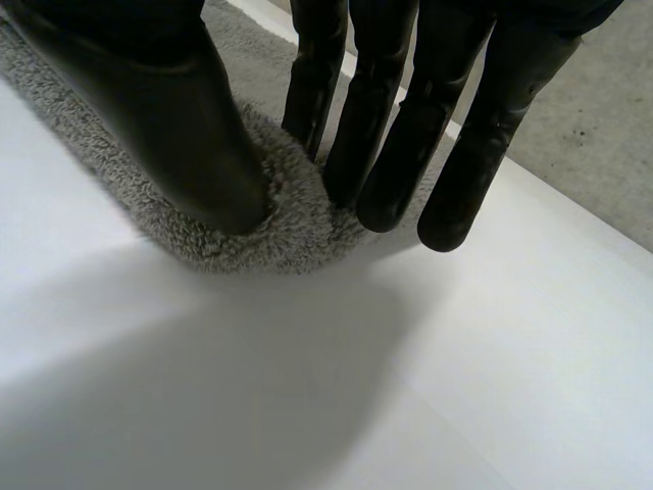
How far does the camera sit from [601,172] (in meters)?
0.54

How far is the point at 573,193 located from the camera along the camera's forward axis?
559 mm

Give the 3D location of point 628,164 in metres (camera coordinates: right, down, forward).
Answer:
(0.396, -0.100, 0.516)

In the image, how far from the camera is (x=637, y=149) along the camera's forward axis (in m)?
0.51

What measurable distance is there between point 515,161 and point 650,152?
0.16 m

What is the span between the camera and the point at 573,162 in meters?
0.55

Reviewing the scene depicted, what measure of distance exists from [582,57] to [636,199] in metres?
0.20

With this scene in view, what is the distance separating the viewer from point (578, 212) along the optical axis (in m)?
0.51

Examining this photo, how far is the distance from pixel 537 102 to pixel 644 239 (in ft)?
0.76

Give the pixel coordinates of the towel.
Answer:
[256,240]

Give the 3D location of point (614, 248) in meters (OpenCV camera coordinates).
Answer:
(0.339, 0.008, 0.462)

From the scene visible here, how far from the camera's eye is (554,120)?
55.3 cm

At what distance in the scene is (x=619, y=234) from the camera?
51.2cm

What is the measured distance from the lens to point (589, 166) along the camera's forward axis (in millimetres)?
541
